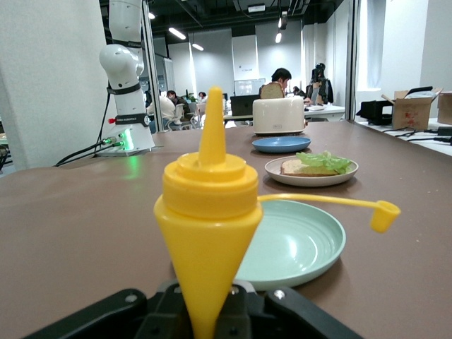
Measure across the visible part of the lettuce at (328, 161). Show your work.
Actual span ≈ 10.0 cm
Edges: (298, 153), (347, 166)
Span in pixels = √((347 - 298)² + (166 - 153)²) = 51 px
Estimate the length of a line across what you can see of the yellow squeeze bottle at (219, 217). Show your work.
Actual span ≈ 3.7 cm
Edges: (162, 194), (254, 232)
Span in pixels = √((254 - 162)² + (232 - 194)²) = 100 px
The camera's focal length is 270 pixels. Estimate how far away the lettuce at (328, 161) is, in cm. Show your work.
Distance = focal length × actual span / span in pixels = 270 × 10.0 / 51 = 52.9 cm
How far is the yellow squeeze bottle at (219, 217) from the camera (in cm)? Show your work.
Distance = focal length × actual span / span in pixels = 270 × 3.7 / 100 = 10.0 cm
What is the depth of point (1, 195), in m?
0.639
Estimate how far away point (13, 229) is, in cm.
44.4
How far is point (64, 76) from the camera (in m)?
1.156
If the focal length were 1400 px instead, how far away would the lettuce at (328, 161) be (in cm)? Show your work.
Distance = focal length × actual span / span in pixels = 1400 × 10.0 / 51 = 274.5 cm
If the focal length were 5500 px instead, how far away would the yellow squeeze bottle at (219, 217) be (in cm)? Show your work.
Distance = focal length × actual span / span in pixels = 5500 × 3.7 / 100 = 203.5 cm
